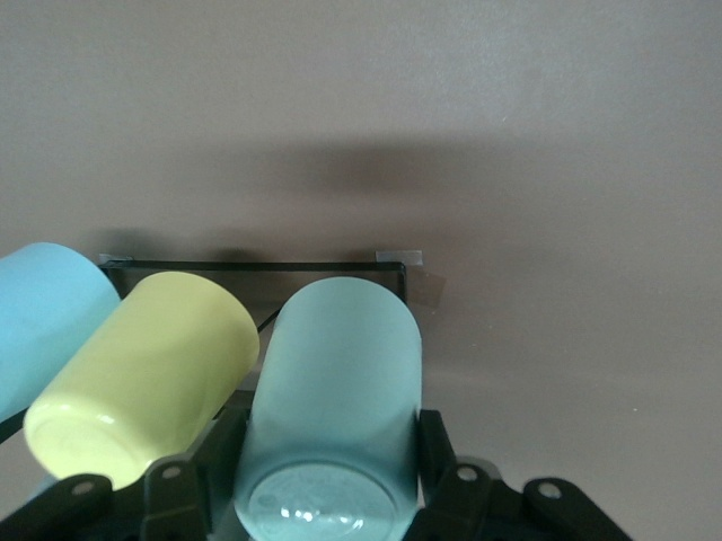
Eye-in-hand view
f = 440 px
Question: Depth to point (287, 257), please. Use millimetres. A rough figure will do.
Answer: 298 millimetres

Question: Depth to the blue cup at (40, 322), please. Use millimetres. A rough figure will do.
Answer: 200 millimetres

Question: Depth to point (141, 307), please. Use millimetres. A rough figure will do.
Answer: 202 millimetres

Question: Depth to the mint cup at (332, 373), please. Use millimetres. A rough figure will do.
Answer: 145 millimetres

Question: Depth to point (626, 90), please. Use millimetres. A rough figure will do.
Answer: 233 millimetres

Question: Depth to the yellow cup at (140, 378), please. Use millimetres. A rough figure will do.
Answer: 172 millimetres

Question: How much more distant than point (472, 51) is point (568, 336) (millimetres)? A rough figure will do.
Answer: 53 millimetres

